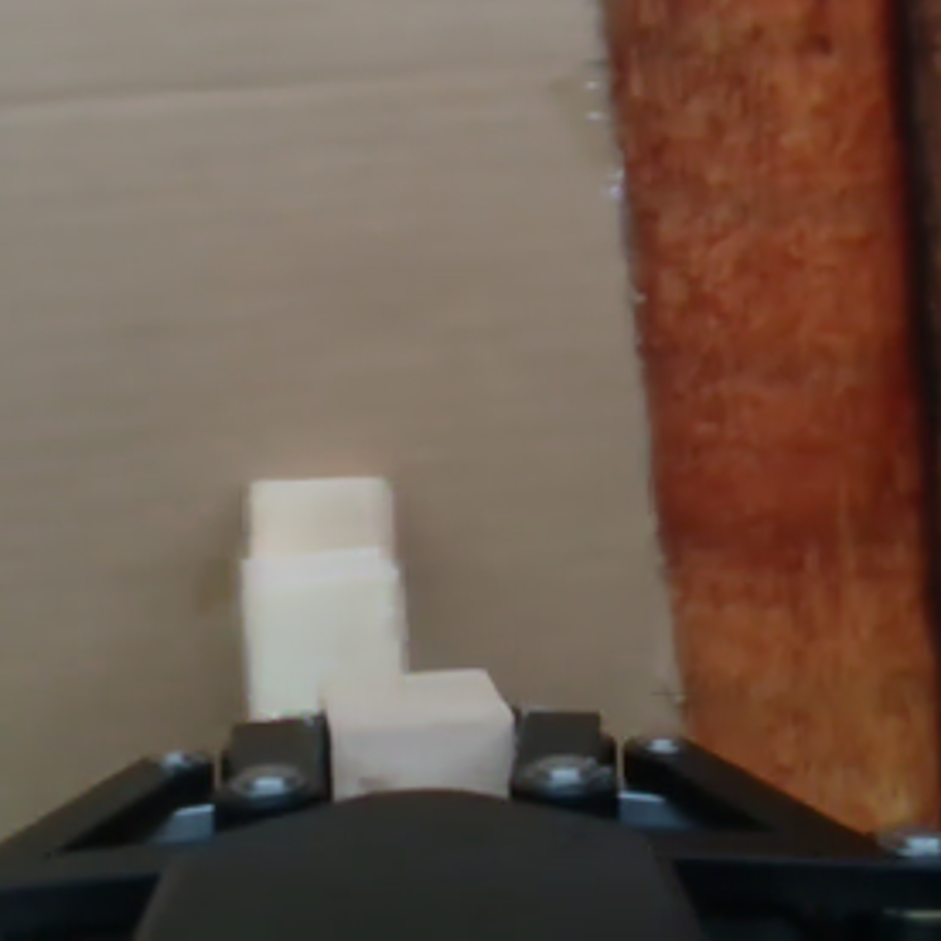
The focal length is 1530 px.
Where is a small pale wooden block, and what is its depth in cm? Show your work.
Location: (322, 577)
Endpoints: (244, 601), (401, 592)
Apparent size = √((401 − 244)² + (601 − 592)²) = 157 px
Real size ≈ 2.9 cm
Distance from the camera = focal length × real size ÷ apparent size = 1530 × 2.9 ÷ 157 = 28.3 cm
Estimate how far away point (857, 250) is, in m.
0.377
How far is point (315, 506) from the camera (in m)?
0.328
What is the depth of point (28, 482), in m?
0.346
